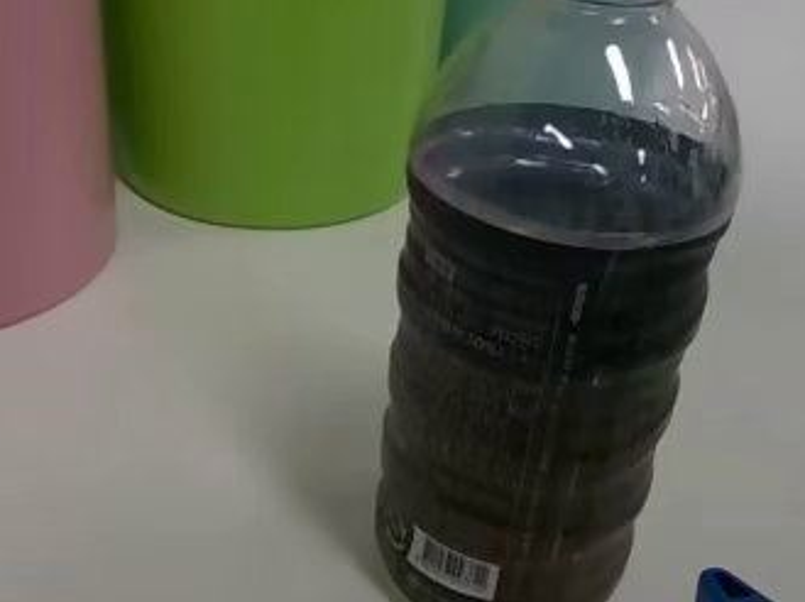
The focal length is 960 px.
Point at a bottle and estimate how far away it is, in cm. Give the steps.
Pixel: (571, 196)
Edge pixels: (410, 185), (705, 273)
Apparent size = √((705 - 410)² + (273 - 185)²) = 308 px
Actual size ≈ 6.2 cm
Distance from the camera = focal length · actual size / apparent size = 960 · 6.2 / 308 = 19.3 cm
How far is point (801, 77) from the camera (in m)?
0.607
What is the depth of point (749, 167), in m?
0.494
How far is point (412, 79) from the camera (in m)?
0.414
